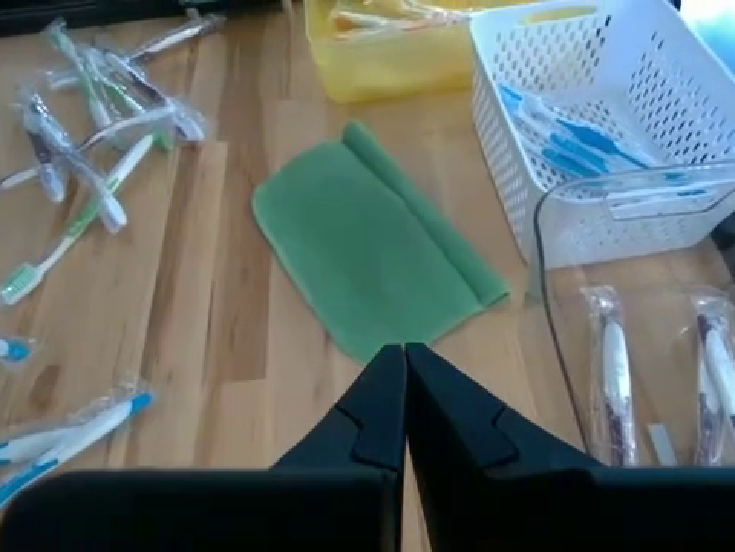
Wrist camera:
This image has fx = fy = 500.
Give me the depth of pixel (351,204). Answer in centimetres.
=> 37.7 cm
Please tell me the depth of pixel (356,391) as seen from the camera. Answer in centimetres.
=> 8.0 cm
Estimate the distance between the camera and pixel (222,293). Answer in centimetres.
=> 35.7 cm
Report the depth value at pixel (77,170). Answer in centimetres.
=> 40.1 cm
What's the distance from my viewpoint to pixel (32,377) in centimetres?
=> 33.2 cm
I want the one farther from the camera, pixel (679,200) or pixel (106,276).
=> pixel (106,276)
Pixel (106,276) and pixel (356,391): distance in centimetres?
=> 35.3 cm
